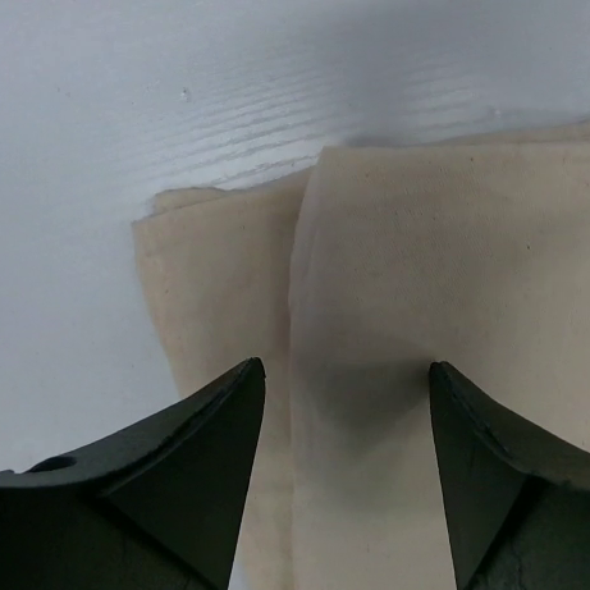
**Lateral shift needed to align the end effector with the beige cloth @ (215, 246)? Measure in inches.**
left by 1.7 inches

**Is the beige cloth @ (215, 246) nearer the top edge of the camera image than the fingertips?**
yes

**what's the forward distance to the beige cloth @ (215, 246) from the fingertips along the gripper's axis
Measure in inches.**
roughly 1.4 inches

